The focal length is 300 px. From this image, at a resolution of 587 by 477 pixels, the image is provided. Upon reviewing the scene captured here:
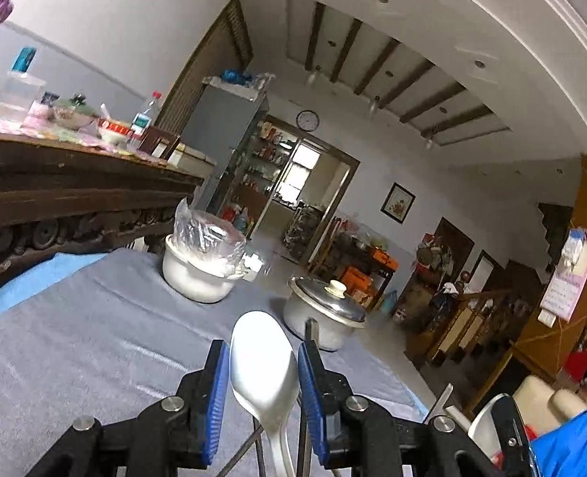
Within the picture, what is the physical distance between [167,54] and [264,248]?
131.91 inches

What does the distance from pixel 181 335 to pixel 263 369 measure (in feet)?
1.176

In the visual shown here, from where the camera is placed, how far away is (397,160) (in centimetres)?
474.0

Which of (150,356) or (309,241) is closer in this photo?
(150,356)

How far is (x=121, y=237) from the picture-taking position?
2.052 ft

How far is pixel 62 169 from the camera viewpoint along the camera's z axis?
317 millimetres

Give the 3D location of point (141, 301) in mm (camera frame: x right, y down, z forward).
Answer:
(-252, 102, 432)

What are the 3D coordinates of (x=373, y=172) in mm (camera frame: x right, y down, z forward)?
(1365, -1127, 4783)

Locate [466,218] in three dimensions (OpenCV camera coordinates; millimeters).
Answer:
(3295, -463, 4909)

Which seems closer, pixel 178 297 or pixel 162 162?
pixel 178 297

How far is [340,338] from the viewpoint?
633mm

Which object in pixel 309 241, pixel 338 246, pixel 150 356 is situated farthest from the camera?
pixel 309 241

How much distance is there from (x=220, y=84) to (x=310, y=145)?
7.219 feet

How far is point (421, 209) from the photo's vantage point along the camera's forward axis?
16.022 feet

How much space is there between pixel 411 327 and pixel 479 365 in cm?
194.8

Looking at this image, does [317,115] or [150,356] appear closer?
[150,356]

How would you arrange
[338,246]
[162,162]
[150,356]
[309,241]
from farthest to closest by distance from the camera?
1. [309,241]
2. [338,246]
3. [162,162]
4. [150,356]

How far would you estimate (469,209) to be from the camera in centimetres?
486.9

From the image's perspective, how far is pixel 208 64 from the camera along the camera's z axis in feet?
8.533

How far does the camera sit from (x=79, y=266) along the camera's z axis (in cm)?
40.6

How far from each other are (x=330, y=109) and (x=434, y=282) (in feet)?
11.597

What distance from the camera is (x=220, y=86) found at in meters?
2.794

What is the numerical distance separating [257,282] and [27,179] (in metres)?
2.736
